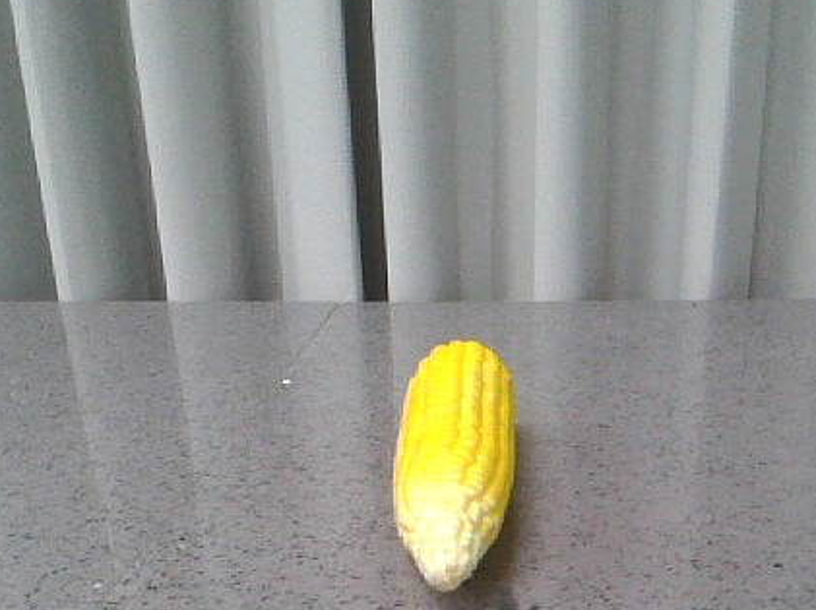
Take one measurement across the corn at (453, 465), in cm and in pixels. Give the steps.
Physical size ≈ 4.5 cm
Edges: (394, 465), (514, 465)
Size in pixels = 514 − 394 = 120 px
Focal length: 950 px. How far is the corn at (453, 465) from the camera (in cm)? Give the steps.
Depth = focal length × physical size / size in pixels = 950 × 4.5 / 120 = 35.6 cm
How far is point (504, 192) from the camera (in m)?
0.718
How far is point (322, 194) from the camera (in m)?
0.718
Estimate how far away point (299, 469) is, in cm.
43.6
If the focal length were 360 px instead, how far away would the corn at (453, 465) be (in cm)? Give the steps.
Depth = focal length × physical size / size in pixels = 360 × 4.5 / 120 = 13.5 cm
